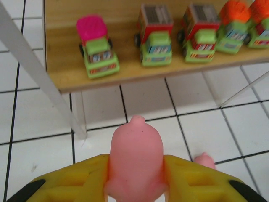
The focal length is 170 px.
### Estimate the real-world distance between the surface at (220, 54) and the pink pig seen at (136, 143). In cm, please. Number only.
16.4

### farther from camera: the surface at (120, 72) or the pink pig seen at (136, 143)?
surface at (120, 72)

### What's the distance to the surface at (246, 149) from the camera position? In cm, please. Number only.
31.4

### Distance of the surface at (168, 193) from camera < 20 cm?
yes

